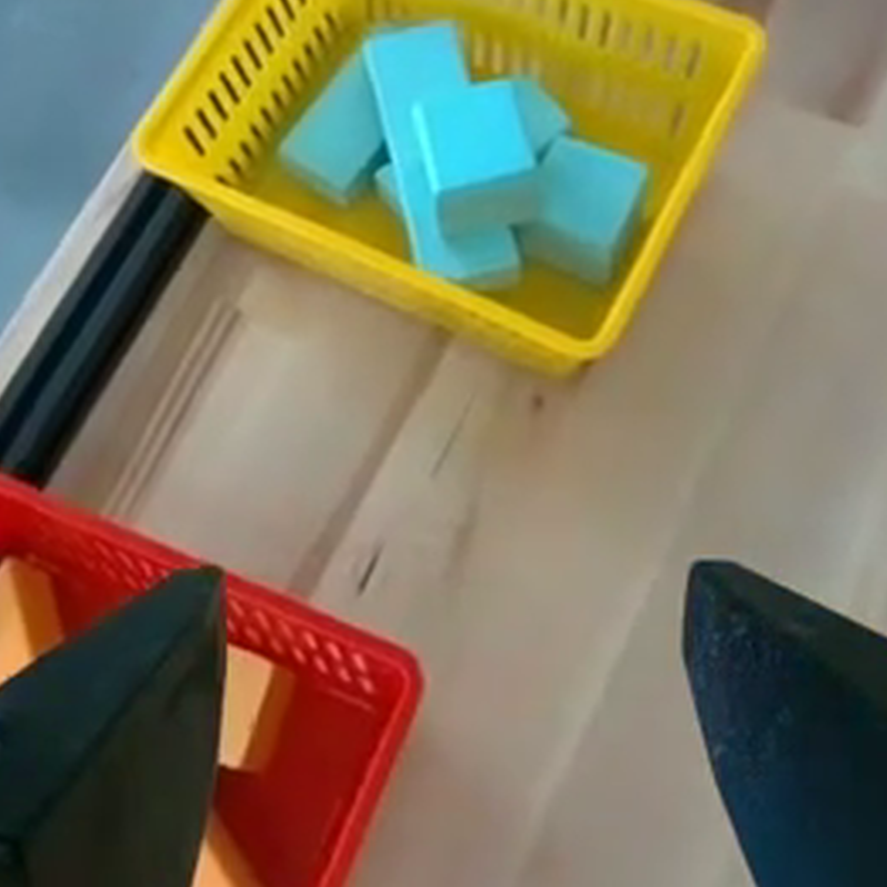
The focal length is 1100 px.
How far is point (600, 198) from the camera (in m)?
0.325
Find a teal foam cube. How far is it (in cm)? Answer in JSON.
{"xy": [479, 160], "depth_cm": 29.9}
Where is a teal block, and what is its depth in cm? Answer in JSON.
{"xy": [336, 137], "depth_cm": 36.0}
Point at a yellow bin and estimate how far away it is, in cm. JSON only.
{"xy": [644, 59], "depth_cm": 32.7}
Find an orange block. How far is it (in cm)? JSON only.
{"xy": [11, 628], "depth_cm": 31.5}
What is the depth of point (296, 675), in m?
0.318
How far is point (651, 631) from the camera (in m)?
0.311
